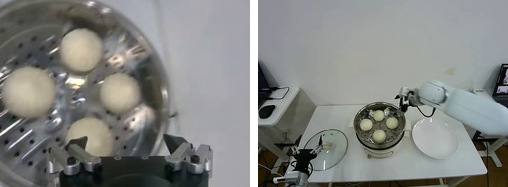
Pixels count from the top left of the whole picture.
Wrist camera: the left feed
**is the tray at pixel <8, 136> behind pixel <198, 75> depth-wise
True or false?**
false

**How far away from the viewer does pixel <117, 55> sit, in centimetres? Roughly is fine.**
It's 36 cm away.

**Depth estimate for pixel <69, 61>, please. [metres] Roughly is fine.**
0.32 m, roughly.

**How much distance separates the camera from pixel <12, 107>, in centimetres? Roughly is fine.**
Roughly 25 cm.

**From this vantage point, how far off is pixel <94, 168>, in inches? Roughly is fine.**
Around 6 in.

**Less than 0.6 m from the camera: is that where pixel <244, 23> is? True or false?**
true

